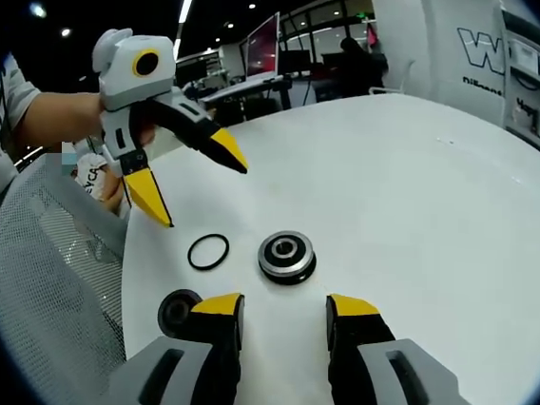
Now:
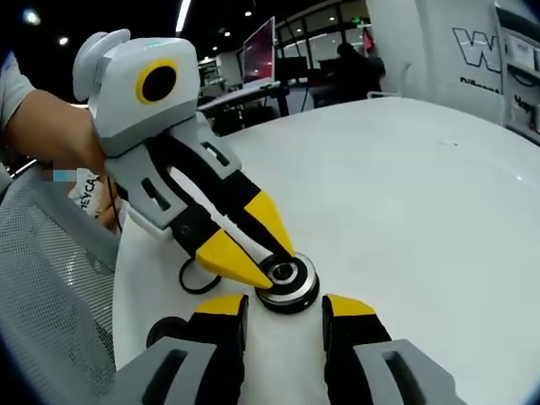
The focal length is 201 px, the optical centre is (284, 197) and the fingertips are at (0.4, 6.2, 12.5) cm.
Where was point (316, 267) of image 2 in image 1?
[312, 247]
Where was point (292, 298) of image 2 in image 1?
[291, 270]
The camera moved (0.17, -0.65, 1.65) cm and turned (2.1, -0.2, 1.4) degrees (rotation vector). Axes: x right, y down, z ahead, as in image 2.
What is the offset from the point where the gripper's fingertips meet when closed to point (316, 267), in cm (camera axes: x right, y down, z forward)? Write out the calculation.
In image 1: (312, 247)
Lens distortion: too large to triangulate
Depth by eye ≈ 14.6 cm
Right of the camera ≈ 2.4 cm
Down from the camera ≈ 5.4 cm
From the fingertips = (right, down, depth) − fingertips = (2.4, 5.4, 14.6) − (0.4, 6.2, 12.5) = (2.0, -0.8, 2.1) cm
Is that point where the fingertips would close? no
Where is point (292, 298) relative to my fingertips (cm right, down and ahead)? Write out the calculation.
In image 1: (291, 270)
Lens distortion: too large to triangulate
Depth by eye ≈ 10.9 cm
Right of the camera ≈ 0.5 cm
Down from the camera ≈ 6.0 cm
From the fingertips = (right, down, depth) − fingertips = (0.5, 6.0, 10.9) − (0.4, 6.2, 12.5) = (0.1, -0.2, -1.6) cm
Is that point where the fingertips would close? yes
